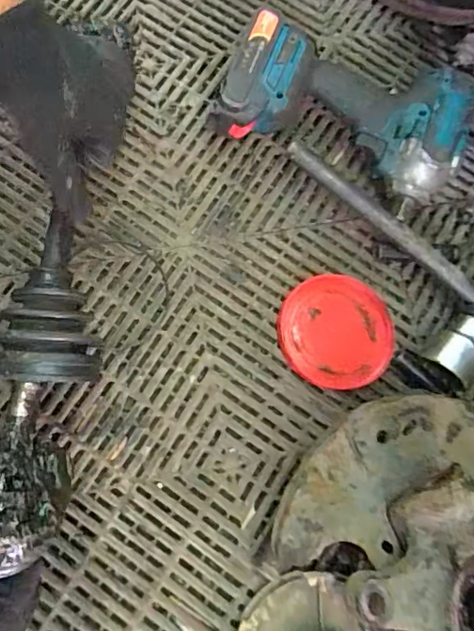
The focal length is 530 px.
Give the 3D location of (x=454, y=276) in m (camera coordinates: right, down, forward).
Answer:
(0.184, -0.041, 0.513)

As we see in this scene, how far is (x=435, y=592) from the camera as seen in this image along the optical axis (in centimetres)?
38.6

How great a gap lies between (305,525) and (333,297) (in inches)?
8.06

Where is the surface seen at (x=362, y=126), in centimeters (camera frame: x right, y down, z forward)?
(11.1, -18.1, 50.1)

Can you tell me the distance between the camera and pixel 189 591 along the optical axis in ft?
1.532

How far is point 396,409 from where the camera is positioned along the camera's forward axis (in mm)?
438

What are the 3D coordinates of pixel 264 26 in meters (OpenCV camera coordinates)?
(0.022, -0.262, 0.454)

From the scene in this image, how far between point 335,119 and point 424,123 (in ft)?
0.291

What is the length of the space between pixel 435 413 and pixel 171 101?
0.368 m

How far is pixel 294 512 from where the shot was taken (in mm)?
402

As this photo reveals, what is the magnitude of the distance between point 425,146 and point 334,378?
0.223 metres

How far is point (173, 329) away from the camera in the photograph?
1.618 ft

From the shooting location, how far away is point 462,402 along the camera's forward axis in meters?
0.462

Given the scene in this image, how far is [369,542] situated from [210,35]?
48.1cm

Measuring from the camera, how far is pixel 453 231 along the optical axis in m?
0.560

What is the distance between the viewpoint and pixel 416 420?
0.446 metres

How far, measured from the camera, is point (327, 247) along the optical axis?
53.5cm

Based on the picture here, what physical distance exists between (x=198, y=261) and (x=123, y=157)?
13.0 cm
